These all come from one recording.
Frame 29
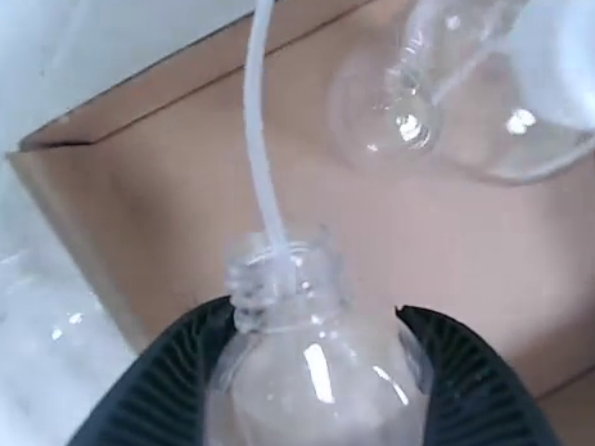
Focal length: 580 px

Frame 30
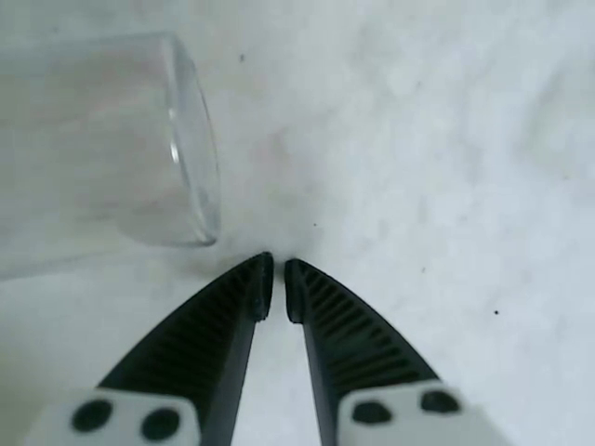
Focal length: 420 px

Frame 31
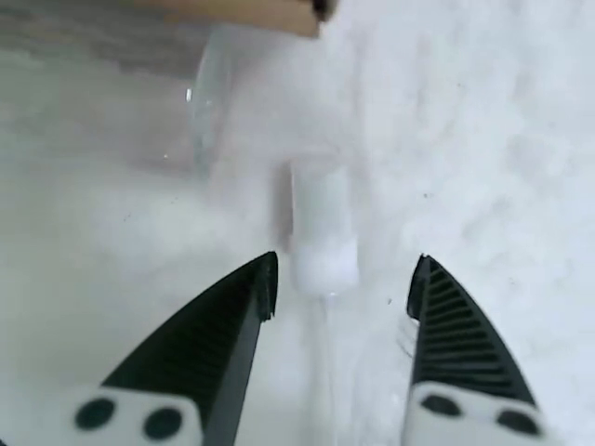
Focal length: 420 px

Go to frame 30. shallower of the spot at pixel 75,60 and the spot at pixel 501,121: spot at pixel 75,60
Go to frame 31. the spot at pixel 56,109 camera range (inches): 5.1
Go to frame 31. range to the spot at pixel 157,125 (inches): 5.2
